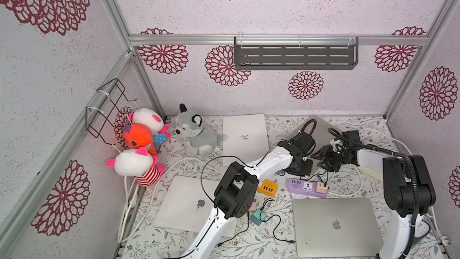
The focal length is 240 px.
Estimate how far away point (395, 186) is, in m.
0.554
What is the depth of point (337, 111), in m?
1.274
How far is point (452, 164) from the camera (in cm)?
86.9
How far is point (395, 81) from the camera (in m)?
1.128
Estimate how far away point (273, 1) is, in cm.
85.3
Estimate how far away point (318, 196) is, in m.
0.944
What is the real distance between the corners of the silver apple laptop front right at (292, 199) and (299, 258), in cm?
21.6
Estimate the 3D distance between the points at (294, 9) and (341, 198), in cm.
74.6
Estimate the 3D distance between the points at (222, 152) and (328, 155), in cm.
46.8
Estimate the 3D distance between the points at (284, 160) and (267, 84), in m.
0.537
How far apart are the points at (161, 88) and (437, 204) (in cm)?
129.1
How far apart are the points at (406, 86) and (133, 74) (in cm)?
123.0
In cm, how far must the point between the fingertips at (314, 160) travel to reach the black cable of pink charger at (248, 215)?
36.4
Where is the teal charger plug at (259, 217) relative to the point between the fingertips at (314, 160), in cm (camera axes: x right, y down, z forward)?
-23.5, 19.2, -16.5
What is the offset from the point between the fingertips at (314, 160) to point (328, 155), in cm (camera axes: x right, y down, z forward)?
3.5, -2.7, -9.7
